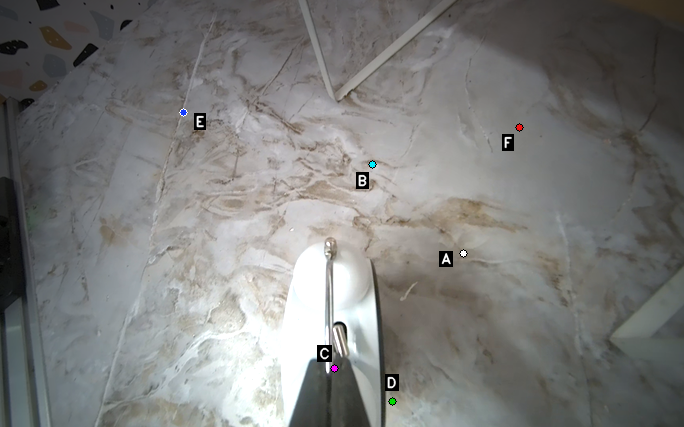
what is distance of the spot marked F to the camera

roughly 22.8 cm

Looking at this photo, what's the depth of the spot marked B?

roughly 24.7 cm

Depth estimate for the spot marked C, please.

roughly 8.7 cm

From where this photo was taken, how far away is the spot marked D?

roughly 17.6 cm

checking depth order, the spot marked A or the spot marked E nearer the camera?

the spot marked A

